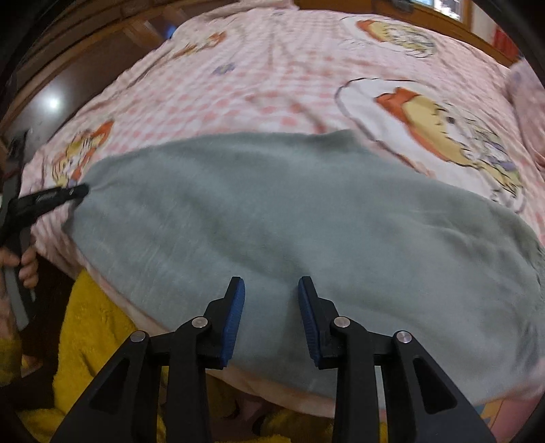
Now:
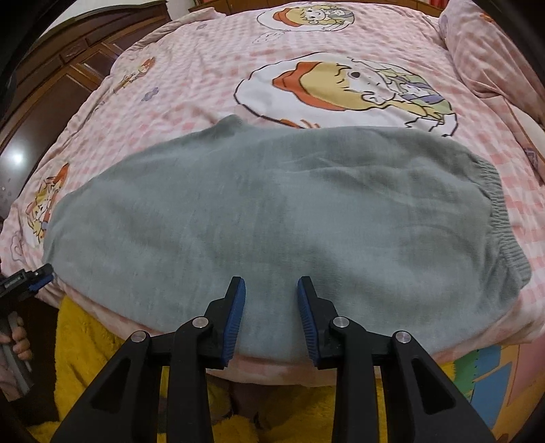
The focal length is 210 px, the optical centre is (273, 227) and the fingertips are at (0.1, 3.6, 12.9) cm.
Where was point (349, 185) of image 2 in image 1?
[460, 250]
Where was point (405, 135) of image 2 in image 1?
[504, 214]
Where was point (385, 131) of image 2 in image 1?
[492, 206]
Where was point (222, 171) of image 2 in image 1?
[348, 197]
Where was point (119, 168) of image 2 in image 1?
[192, 147]
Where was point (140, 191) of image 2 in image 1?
[230, 187]
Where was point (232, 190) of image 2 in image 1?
[360, 225]
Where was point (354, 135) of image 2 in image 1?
[471, 203]
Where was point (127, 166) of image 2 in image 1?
[207, 148]
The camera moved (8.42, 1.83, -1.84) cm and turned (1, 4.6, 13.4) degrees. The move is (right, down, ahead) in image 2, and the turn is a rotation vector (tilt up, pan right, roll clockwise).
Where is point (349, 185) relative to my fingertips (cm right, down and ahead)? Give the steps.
Match in image 1: (460, 250)
Lens distortion: too large to triangulate
Depth ≈ 14.2 cm
Right of the camera ≈ 5.5 cm
Down from the camera ≈ -3.1 cm
Offset = (right, down, depth) − fingertips = (5.5, -3.1, 14.2) − (0.1, 3.6, 12.9) = (5.4, -6.7, 1.3) cm
Between the fingers? no
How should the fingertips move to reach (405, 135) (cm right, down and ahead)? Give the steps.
Match in image 1: (504, 214)
Lens distortion: too large to triangulate
Depth ≈ 13.9 cm
Right of the camera ≈ 11.3 cm
Down from the camera ≈ -7.9 cm
Offset = (right, down, depth) − fingertips = (11.3, -7.9, 13.9) − (0.1, 3.6, 12.9) = (11.2, -11.5, 1.0) cm
Between the fingers? no
